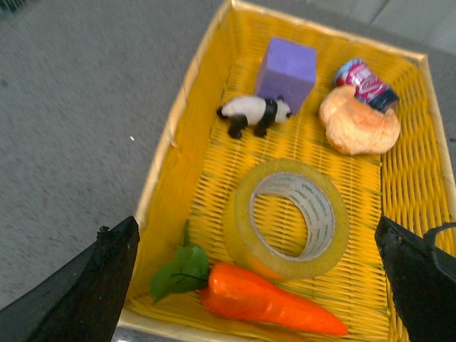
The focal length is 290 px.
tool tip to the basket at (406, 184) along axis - 0.192 m.
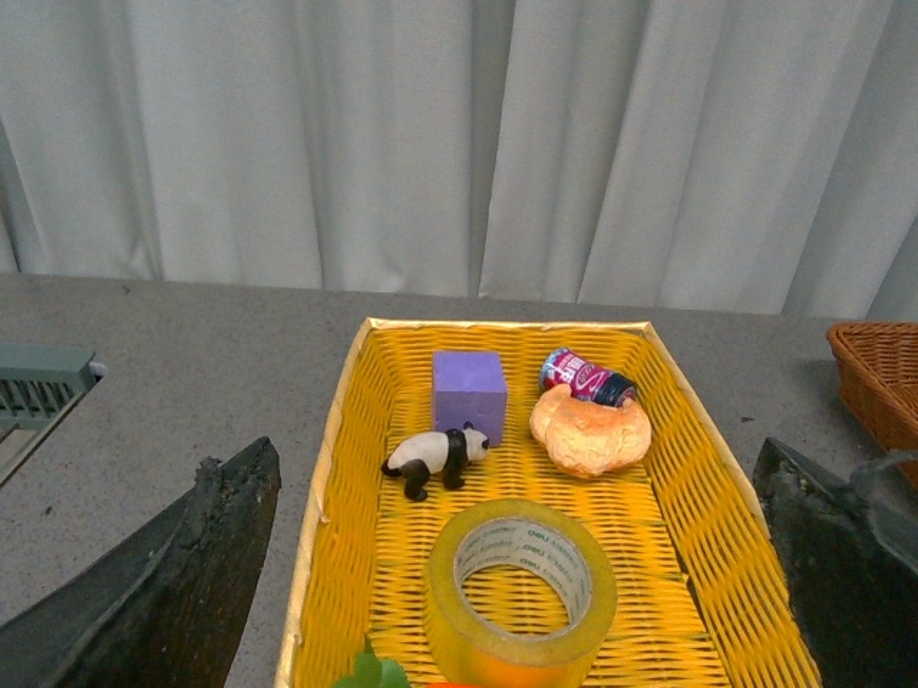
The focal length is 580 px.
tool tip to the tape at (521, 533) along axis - 0.185 m.
